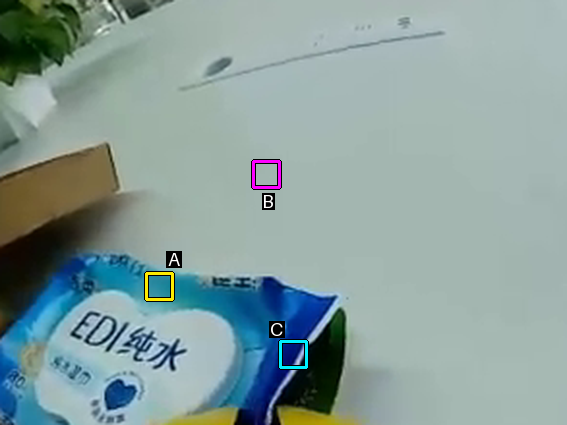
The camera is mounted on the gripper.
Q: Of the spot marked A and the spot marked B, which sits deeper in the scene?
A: the spot marked B
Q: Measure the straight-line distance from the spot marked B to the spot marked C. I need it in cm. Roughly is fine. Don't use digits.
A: sixteen centimetres
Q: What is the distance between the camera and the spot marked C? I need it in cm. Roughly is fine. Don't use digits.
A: twelve centimetres
